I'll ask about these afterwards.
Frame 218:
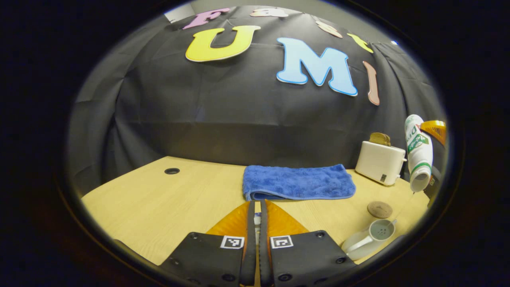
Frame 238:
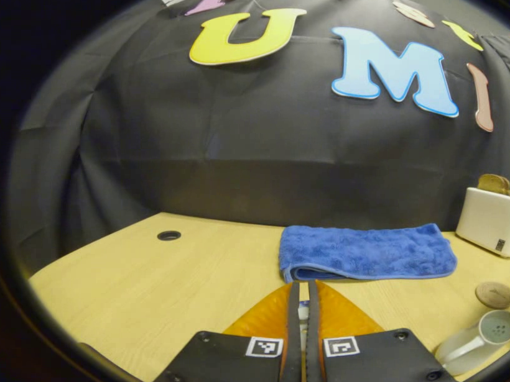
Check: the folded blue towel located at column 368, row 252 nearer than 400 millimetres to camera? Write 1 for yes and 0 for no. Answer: 1
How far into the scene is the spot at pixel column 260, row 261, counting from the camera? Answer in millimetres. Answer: 347 millimetres.
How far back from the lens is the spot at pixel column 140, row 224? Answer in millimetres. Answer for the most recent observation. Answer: 511 millimetres.
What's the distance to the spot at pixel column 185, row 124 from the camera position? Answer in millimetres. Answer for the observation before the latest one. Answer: 491 millimetres.
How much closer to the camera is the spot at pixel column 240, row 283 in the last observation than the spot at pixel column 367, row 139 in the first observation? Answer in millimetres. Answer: 229 millimetres.
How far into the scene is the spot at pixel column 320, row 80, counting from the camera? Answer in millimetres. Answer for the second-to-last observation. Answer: 443 millimetres.
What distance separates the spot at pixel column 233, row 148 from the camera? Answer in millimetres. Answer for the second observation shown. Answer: 520 millimetres.
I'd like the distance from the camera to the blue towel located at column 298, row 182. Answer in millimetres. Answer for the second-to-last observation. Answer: 350 millimetres.
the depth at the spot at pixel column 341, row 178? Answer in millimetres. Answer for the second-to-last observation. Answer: 371 millimetres.
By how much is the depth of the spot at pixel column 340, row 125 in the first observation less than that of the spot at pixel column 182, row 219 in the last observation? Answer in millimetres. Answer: 87 millimetres.
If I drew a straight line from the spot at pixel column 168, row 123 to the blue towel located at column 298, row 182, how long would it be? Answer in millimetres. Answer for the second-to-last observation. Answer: 597 millimetres.
